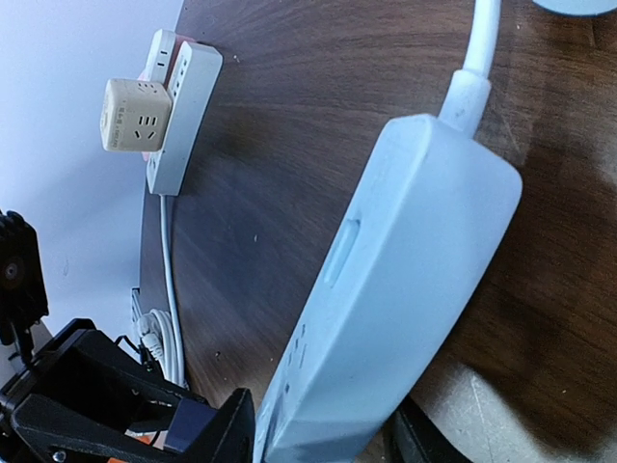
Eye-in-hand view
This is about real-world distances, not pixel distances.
As the crow flies, the point at [209, 252] to the point at [87, 246] is 39 cm.
In this image, the depth of the point at [87, 246] is roughly 49 cm.
The segment joining the point at [390, 56] and the point at [313, 377] has a length of 13 cm.
